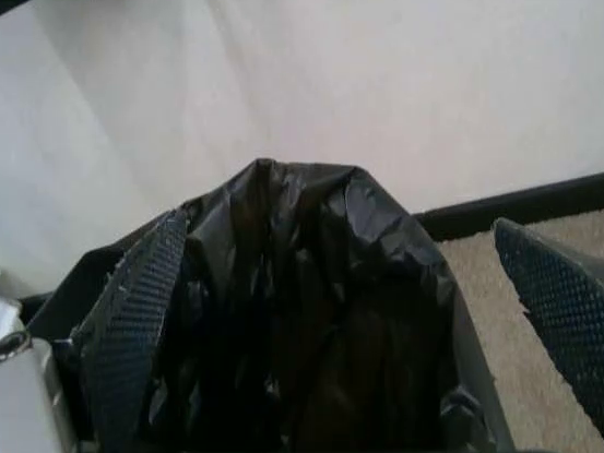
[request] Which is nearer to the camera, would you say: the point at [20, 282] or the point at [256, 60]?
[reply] The point at [256, 60]
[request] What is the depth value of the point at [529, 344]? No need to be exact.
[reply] Approx. 0.46 metres
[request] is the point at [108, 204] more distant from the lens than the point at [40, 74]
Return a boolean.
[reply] True
